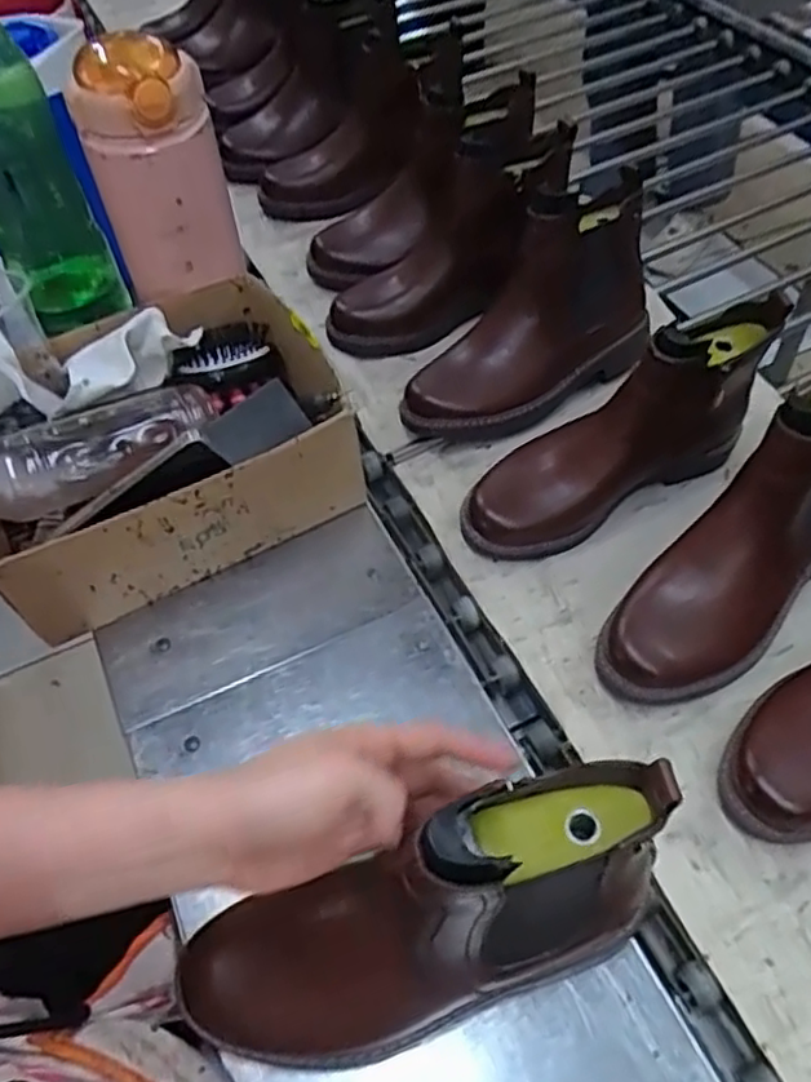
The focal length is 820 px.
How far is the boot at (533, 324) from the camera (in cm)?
71.1
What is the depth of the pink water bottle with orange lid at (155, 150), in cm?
62.3
